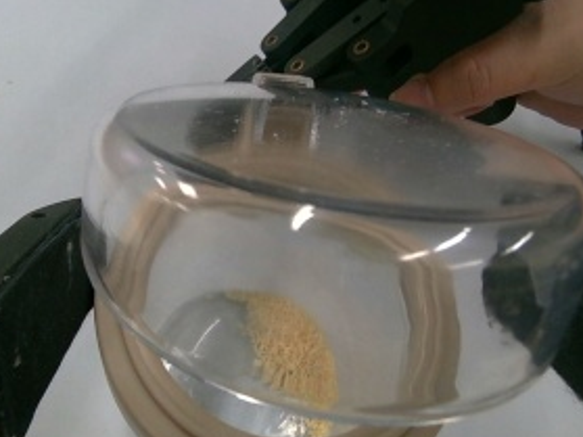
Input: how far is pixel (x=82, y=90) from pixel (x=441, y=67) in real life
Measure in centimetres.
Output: 18.1 centimeters
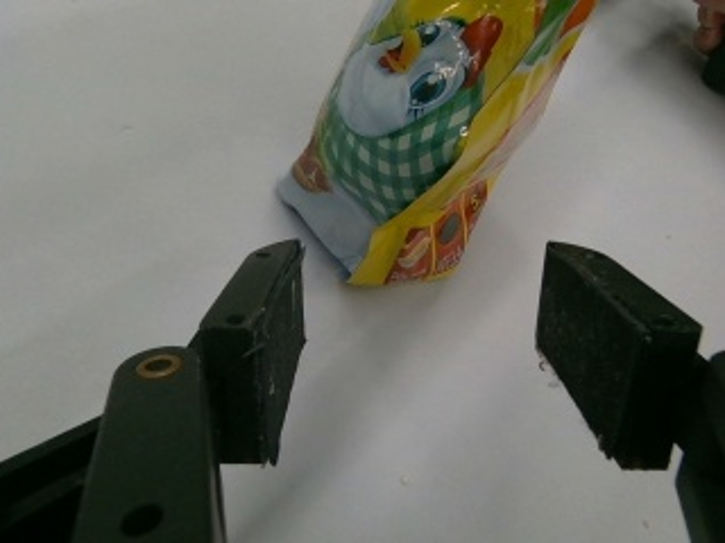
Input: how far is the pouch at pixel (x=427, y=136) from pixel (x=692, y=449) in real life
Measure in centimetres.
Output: 8.1 centimeters
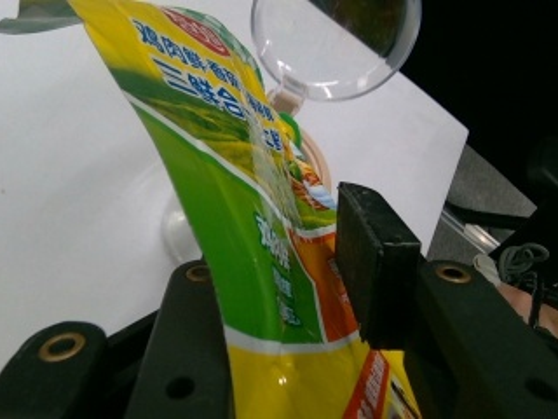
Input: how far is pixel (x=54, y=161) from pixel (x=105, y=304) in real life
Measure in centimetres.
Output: 10.2 centimeters
